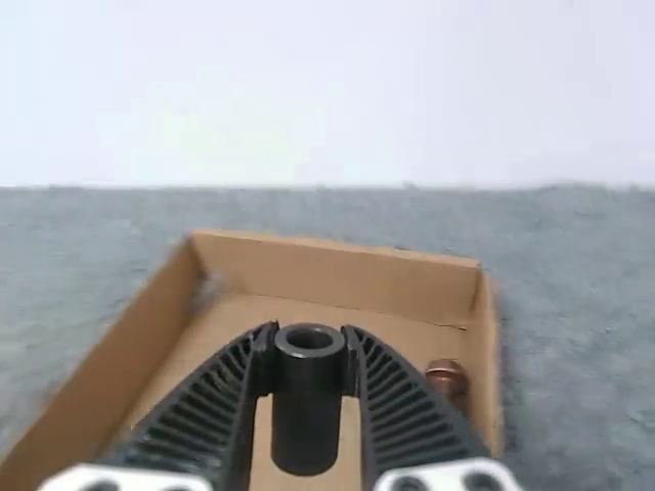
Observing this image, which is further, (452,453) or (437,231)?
(437,231)

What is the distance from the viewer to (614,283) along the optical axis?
0.402 metres

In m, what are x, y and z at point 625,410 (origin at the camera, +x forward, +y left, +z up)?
(0.308, -0.201, -0.112)

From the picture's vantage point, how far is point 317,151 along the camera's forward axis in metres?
0.505

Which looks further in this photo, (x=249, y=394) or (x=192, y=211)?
(x=192, y=211)

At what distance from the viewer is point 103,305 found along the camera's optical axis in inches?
15.46

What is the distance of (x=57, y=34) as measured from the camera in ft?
1.510

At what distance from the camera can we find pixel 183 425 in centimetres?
8.7

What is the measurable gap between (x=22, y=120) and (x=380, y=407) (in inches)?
23.17

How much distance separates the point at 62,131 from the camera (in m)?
0.534

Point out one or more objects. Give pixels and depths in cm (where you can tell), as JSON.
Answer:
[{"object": "cardboard box", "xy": [339, 268]}, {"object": "black sleeve", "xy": [307, 400], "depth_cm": 11.9}]

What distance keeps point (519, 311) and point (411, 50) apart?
249mm

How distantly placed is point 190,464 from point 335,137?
441mm

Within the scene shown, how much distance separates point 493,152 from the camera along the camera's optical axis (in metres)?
0.471

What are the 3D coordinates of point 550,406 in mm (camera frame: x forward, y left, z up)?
(313, -152, -111)

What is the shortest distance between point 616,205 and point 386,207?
0.229 m

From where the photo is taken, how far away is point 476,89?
1.426ft
